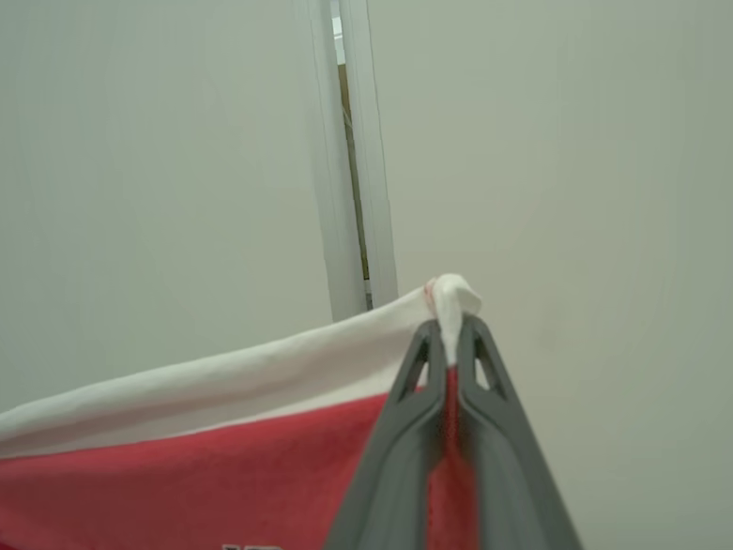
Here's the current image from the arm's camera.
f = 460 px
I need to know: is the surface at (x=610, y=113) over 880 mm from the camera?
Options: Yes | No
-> No
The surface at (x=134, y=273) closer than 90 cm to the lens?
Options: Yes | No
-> Yes
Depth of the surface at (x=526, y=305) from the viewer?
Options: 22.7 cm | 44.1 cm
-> 44.1 cm
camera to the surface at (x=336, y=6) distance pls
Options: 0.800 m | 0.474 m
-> 0.474 m
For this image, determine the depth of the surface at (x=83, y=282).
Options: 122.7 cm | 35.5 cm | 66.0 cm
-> 66.0 cm
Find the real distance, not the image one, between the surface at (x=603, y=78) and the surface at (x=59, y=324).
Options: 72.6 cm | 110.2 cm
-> 72.6 cm
